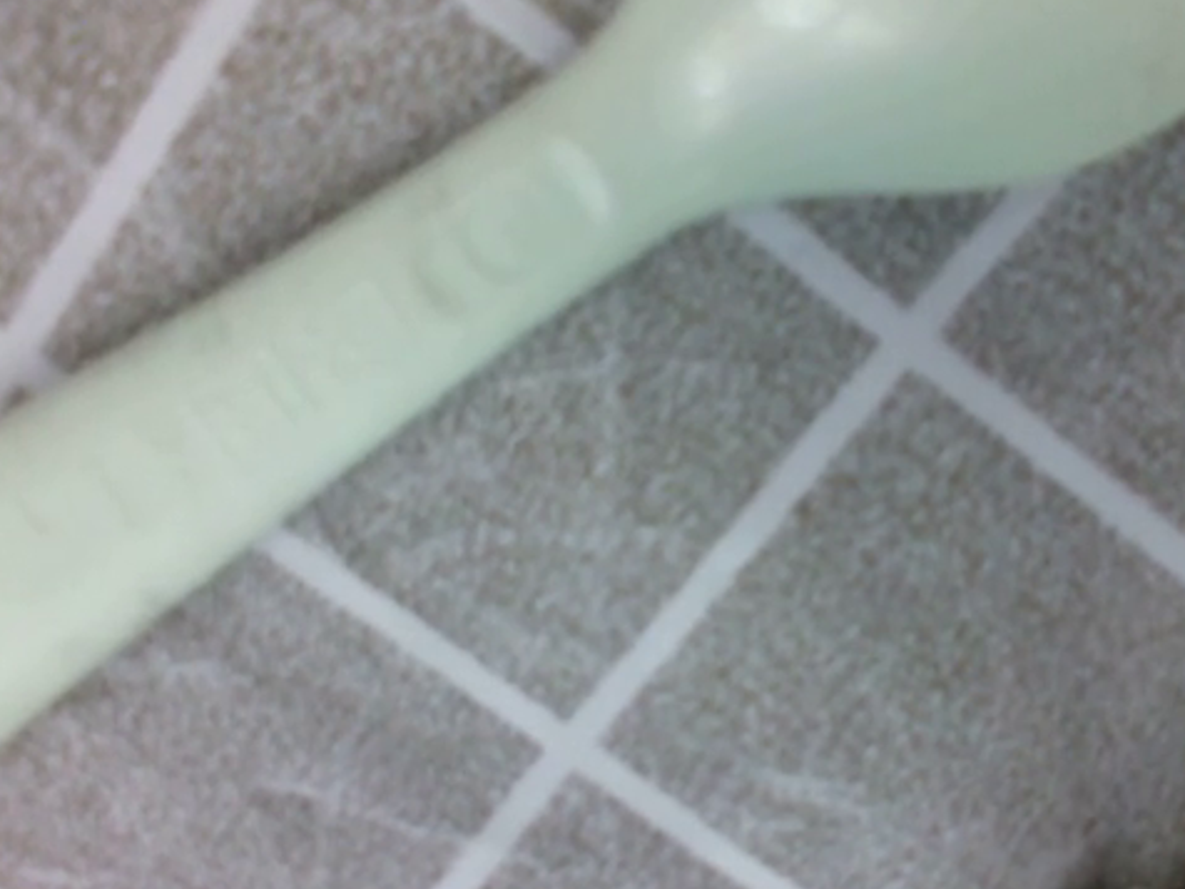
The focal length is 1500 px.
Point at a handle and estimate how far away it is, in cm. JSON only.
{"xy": [31, 546], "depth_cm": 10.5}
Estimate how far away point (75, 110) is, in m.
0.10
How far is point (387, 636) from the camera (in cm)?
11.4
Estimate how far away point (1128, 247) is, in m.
0.10
